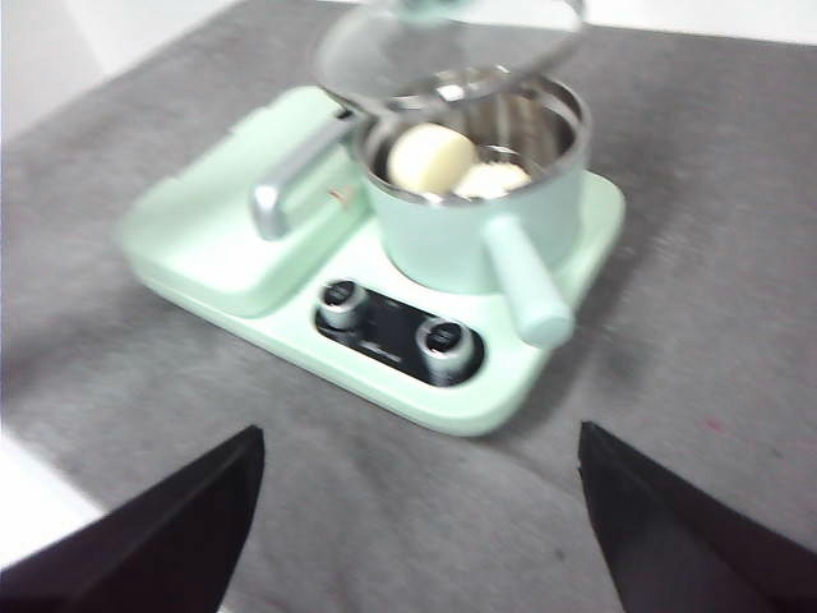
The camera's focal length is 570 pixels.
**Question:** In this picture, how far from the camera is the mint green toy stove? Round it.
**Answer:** 0.40 metres

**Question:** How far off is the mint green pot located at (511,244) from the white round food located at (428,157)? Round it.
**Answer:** 0.10 metres

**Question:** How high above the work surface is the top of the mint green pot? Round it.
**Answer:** 0.14 metres

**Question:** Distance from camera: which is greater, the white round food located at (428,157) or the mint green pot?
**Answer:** the white round food

